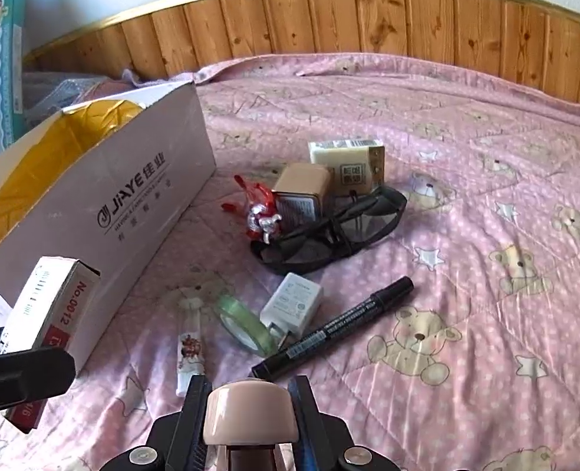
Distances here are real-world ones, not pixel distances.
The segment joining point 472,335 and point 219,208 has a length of 10.8in.
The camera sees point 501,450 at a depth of 6.5in.
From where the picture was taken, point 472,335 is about 9.1in away.
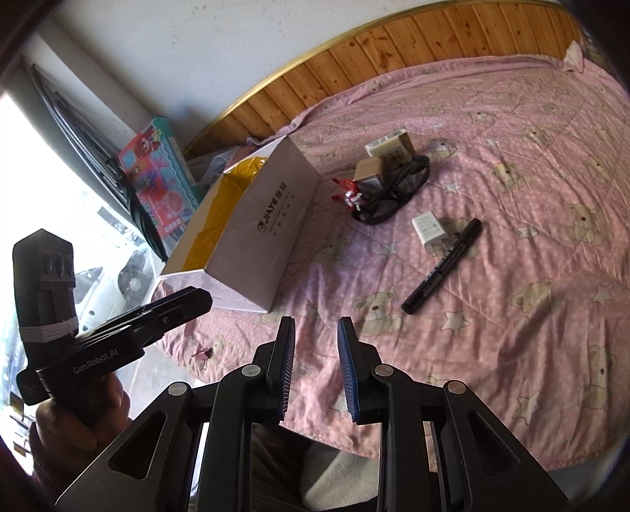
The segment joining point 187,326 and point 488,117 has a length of 29.3in.
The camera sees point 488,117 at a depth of 11.7in.
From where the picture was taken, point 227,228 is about 12.2in away.
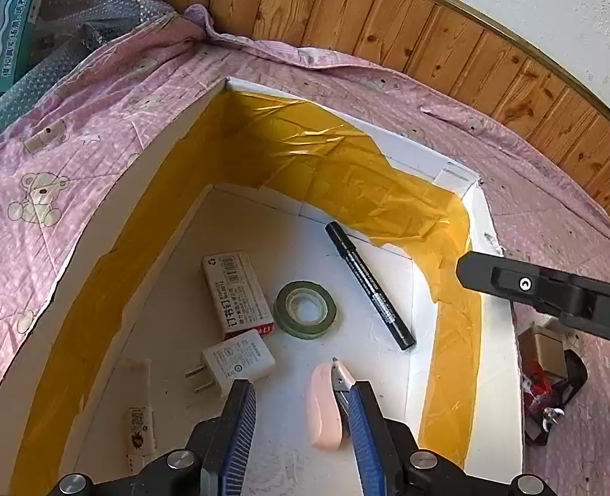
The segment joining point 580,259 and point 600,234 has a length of 8.7in.
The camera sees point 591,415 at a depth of 11.9in.
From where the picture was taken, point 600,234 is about 24.4in away.
